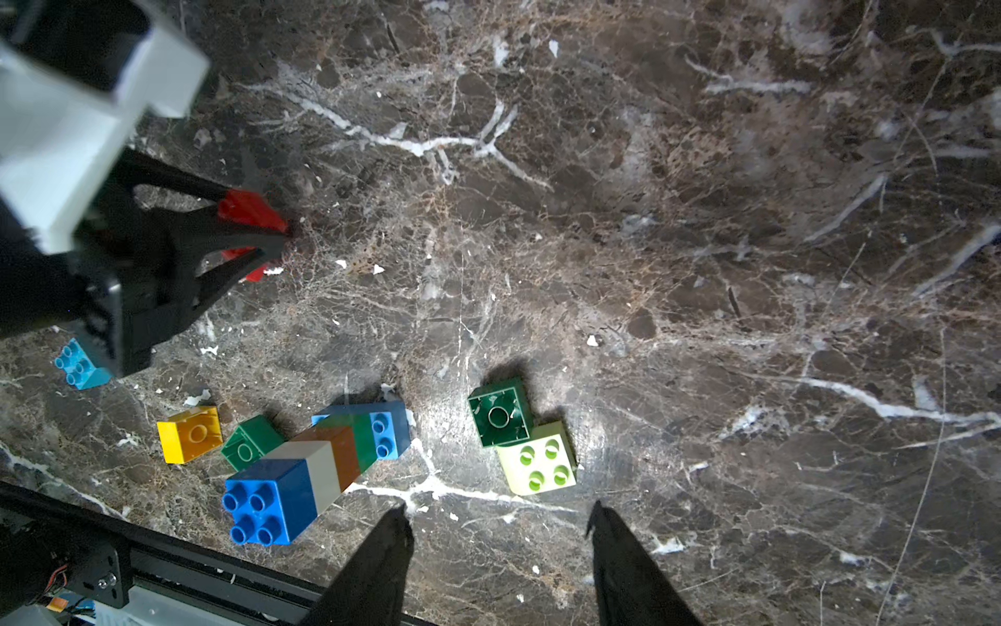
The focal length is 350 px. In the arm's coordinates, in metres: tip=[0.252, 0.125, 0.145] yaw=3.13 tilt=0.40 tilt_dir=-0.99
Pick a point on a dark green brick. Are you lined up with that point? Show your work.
Dark green brick: at (498, 402)
Where the gripper would land: (546, 376)
Gap right in the picture ≈ -0.028 m
Gap up in the picture ≈ -0.012 m
Picture right, in the arm's axes = (cos(yaw), sin(yaw)) = (cos(3.13), sin(3.13)) = (-1.000, 0.012)
Picture up, in the arm's axes = (-sin(yaw), cos(yaw)) = (-0.012, -1.000)
Move = gap right × picture right + gap up × picture up = -0.028 × (-1.000, 0.012) + (-0.012) × (-0.012, -1.000) = (0.028, 0.012) m
New position = tip + move = (0.252, 0.125) + (0.028, 0.012) = (0.280, 0.137) m
Length of the move = √(0.028² + 0.012²) = 0.030 m
Lined up (within 0.02 m)? 0.030 ≥ 0.02, so no
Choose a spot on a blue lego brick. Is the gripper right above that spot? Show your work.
Blue lego brick: at (269, 501)
Where the gripper would land: (546, 376)
Gap right in the picture ≈ -0.121 m
Gap up in the picture ≈ -0.038 m
Picture right, in the arm's axes = (cos(yaw), sin(yaw)) = (cos(3.13), sin(3.13)) = (-1.000, 0.012)
Picture up, in the arm's axes = (-sin(yaw), cos(yaw)) = (-0.012, -1.000)
Move = gap right × picture right + gap up × picture up = -0.121 × (-1.000, 0.012) + (-0.038) × (-0.012, -1.000) = (0.121, 0.037) m
New position = tip + move = (0.252, 0.125) + (0.121, 0.037) = (0.373, 0.162) m
Length of the move = √(0.121² + 0.037²) = 0.127 m
Lined up (within 0.02 m)? 0.127 ≥ 0.02, so no
